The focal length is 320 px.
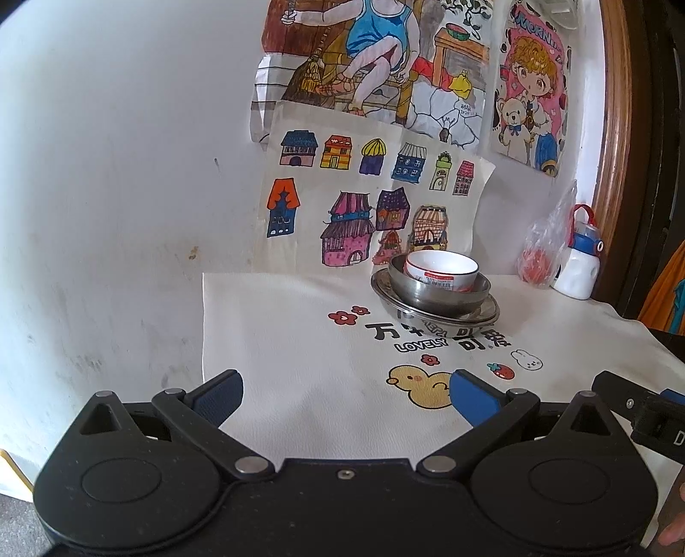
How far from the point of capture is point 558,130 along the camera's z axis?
53.1 centimetres

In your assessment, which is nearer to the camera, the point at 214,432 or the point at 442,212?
the point at 214,432

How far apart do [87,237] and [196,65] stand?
262 mm

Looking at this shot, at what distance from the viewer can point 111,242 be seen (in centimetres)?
33.7

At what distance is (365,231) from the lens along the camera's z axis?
1.537 ft

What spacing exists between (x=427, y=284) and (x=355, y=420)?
17.3 cm

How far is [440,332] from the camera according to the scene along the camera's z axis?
34.3 centimetres

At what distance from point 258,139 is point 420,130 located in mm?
241

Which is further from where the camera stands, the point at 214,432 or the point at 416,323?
the point at 416,323

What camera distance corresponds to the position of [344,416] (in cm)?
22.1

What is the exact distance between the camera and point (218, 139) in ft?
1.118

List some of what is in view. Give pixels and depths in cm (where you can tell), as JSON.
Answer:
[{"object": "white bowl", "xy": [441, 271]}, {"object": "steel plates", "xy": [479, 314]}, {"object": "steel bowl", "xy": [441, 293], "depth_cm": 33.2}]

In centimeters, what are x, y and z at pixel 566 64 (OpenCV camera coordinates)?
(51.5, -53.9, 46.0)

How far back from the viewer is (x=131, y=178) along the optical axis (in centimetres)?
31.6

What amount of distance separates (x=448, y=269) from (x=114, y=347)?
49.4 centimetres

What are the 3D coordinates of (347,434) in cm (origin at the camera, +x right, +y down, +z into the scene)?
(0.1, 9.5, 20.6)

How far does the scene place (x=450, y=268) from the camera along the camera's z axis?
14.94 inches

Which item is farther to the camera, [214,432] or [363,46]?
[363,46]
